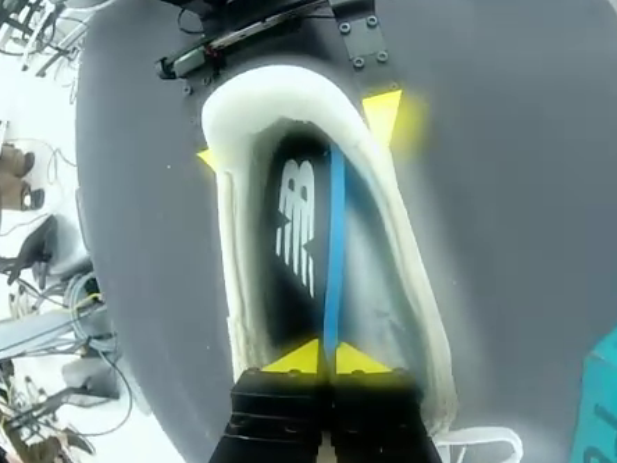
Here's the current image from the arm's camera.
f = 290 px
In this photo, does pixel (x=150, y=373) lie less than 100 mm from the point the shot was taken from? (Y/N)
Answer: N
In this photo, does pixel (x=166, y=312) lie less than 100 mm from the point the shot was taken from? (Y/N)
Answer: N
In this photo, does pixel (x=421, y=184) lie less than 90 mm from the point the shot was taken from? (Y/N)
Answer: N
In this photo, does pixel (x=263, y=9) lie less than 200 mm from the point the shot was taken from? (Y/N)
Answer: Y
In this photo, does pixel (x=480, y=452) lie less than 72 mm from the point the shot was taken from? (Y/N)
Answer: N
